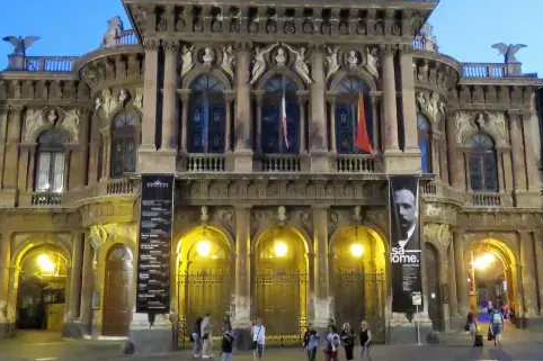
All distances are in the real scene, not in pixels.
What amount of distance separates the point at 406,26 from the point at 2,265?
65.0 feet

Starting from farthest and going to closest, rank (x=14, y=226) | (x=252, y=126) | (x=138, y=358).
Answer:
1. (x=14, y=226)
2. (x=252, y=126)
3. (x=138, y=358)

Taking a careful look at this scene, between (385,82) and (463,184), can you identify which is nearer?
(385,82)

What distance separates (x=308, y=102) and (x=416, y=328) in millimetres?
9011

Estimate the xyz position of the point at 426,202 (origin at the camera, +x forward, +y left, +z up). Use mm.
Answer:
(27076, -6310, -911)

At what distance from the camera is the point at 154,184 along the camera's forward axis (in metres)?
23.2

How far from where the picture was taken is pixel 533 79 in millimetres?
31596

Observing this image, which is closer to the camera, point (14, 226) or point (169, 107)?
point (169, 107)

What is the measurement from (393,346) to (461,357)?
10.4ft

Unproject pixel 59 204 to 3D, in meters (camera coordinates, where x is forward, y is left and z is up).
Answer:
(29.40, 9.30, -1.02)

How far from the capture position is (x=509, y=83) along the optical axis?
104ft

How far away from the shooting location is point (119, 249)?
1050 inches

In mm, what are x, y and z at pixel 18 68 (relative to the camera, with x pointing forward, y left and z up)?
(31060, 11814, 5271)

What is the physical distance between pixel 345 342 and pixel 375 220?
24.9 ft

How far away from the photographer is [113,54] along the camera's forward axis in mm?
27538

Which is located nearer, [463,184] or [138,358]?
[138,358]

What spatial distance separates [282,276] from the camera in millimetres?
25389

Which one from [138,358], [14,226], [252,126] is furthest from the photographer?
[14,226]

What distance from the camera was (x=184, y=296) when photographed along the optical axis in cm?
2446

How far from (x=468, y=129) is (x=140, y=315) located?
58.1 ft

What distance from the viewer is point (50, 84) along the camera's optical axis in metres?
30.4

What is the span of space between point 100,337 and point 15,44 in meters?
14.6

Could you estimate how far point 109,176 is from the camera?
89.2 feet
